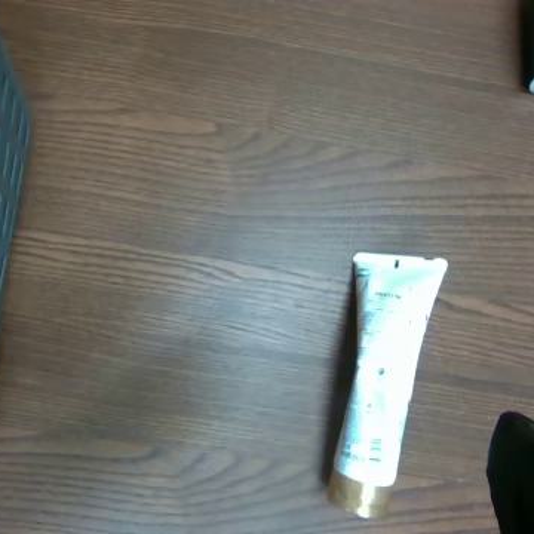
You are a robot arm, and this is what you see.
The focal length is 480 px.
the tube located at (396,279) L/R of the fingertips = right
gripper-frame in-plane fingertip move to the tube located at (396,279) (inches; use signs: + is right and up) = [5.5, -4.4]
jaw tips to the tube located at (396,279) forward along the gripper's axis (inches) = 11.2
